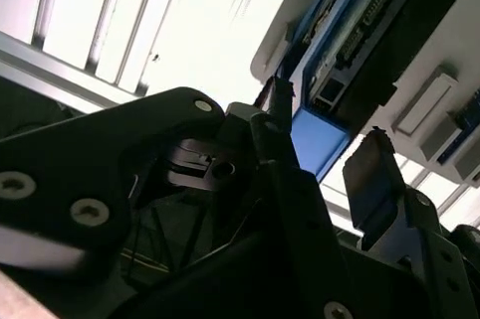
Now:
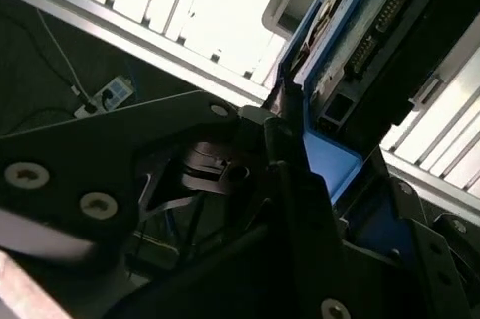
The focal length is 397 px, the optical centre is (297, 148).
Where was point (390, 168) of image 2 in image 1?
hidden
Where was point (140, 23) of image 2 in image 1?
[84, 69]
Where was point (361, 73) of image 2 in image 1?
moved
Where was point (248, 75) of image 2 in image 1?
hidden
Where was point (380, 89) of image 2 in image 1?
moved
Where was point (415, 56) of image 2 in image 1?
moved
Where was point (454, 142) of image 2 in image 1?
out of view
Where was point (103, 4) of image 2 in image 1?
[30, 44]
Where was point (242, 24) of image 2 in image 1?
[224, 71]
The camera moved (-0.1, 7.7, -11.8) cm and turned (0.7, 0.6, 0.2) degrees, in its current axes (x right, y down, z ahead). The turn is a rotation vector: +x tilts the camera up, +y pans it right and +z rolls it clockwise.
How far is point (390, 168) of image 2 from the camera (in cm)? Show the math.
Same point in image 1: hidden, so can't triangulate
Depth by eye ~ 50.8 cm
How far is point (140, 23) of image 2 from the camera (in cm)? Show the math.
Same point in image 1: (84, 69)
Lens distortion: small
Without the rotation = (84, 69) rotated by (-0.7, -0.6, -0.2) degrees = (79, 74)
Parallax in x = 79 - 140 = -61 px
Pixels from centre = 79 - 297 = -218 px
Depth = (focal length * move right - pixels from centre * move ahead) / parallax = (397 * (-0.1) - (-218) * (-11.8)) / (-61) = (-39.7 - 2572.4) / (-61) = -2612.1 / (-61) = 42.8 cm
